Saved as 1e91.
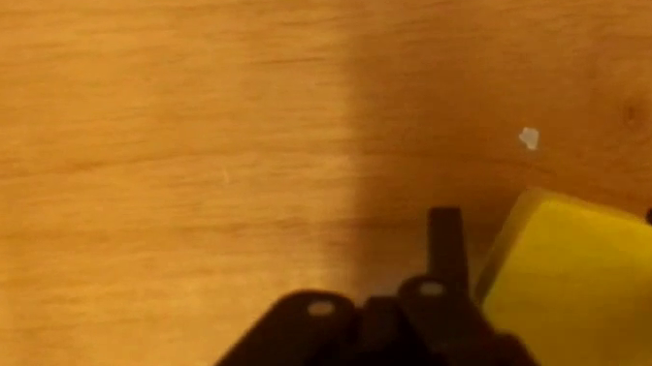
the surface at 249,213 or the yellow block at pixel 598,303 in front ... the yellow block at pixel 598,303
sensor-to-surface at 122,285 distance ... 20.7 centimetres
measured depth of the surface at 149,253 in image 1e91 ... 20.5 centimetres
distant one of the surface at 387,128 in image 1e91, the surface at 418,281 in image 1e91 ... the surface at 387,128 in image 1e91
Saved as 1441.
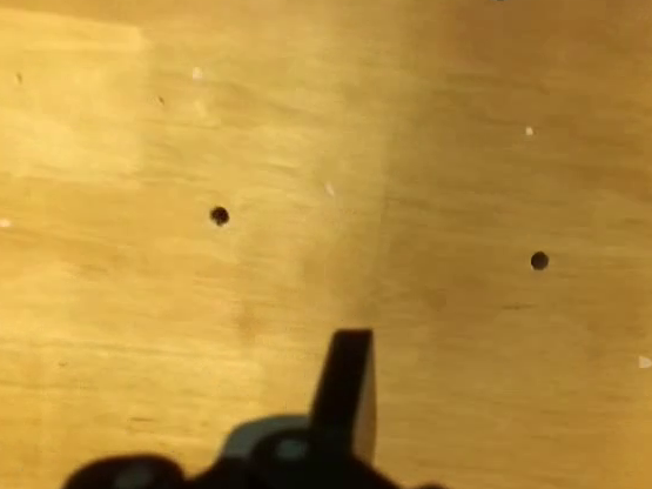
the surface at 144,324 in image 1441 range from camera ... 45.5 centimetres
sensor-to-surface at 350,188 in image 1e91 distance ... 19.2 centimetres
